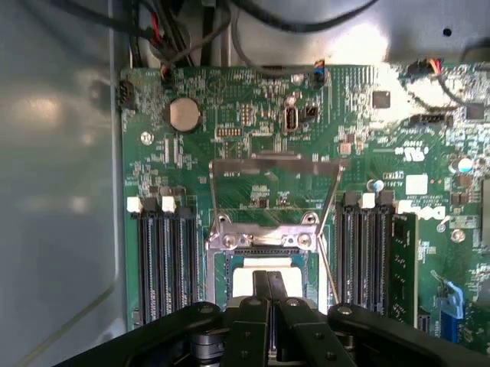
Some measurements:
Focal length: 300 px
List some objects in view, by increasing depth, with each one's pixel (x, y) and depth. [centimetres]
- green motherboard: [406, 234]; 16.6 cm
- black RAM slot: [383, 214]; 18.3 cm
- black RAM slot: [366, 222]; 18.6 cm
- black RAM slot: [346, 218]; 18.6 cm
- metal CPU socket bracket: [224, 235]; 18.6 cm
- black RAM slot: [148, 235]; 18.8 cm
- black RAM slot: [162, 250]; 18.9 cm
- black RAM slot: [193, 291]; 19.0 cm
- black RAM slot: [178, 280]; 19.0 cm

